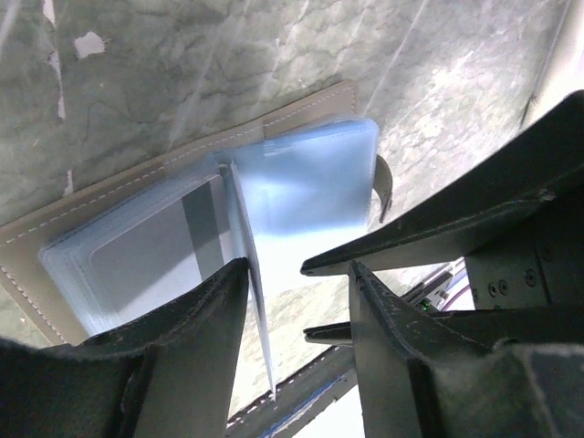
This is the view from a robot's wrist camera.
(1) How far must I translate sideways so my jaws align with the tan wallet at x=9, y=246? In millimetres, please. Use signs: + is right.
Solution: -85
